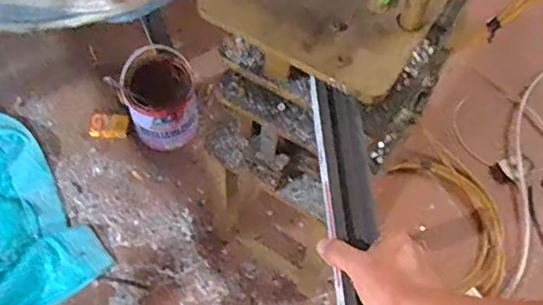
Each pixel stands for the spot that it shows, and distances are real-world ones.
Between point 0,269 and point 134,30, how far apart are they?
2.266ft

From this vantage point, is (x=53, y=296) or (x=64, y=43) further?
(x=64, y=43)

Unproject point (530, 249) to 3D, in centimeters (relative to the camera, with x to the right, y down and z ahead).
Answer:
(62.0, 23.1, 138.1)

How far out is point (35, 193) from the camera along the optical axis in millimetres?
1399

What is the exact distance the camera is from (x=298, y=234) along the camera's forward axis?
1355mm

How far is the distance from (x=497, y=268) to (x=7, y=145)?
122.9cm

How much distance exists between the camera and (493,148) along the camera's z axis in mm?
1491

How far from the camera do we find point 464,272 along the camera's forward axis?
4.495 ft

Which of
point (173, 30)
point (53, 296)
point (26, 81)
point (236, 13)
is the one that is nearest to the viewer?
point (236, 13)

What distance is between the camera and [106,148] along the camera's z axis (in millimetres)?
1483

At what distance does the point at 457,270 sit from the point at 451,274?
20 millimetres

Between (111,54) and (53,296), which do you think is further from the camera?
(111,54)

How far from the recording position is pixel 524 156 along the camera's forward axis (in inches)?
58.76

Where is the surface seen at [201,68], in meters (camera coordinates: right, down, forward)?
(-0.183, -0.221, 1.516)

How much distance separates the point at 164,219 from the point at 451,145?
744 mm

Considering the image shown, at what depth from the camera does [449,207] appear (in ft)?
4.67

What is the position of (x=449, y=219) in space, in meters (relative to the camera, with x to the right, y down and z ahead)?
(0.435, 0.165, 1.416)

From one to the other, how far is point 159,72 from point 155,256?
1.472 feet

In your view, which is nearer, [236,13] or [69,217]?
[236,13]

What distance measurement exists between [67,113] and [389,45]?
1102 mm

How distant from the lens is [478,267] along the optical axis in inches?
54.01

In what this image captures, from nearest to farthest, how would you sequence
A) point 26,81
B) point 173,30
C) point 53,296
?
point 53,296
point 173,30
point 26,81

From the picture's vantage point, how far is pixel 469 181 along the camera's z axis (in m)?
1.45
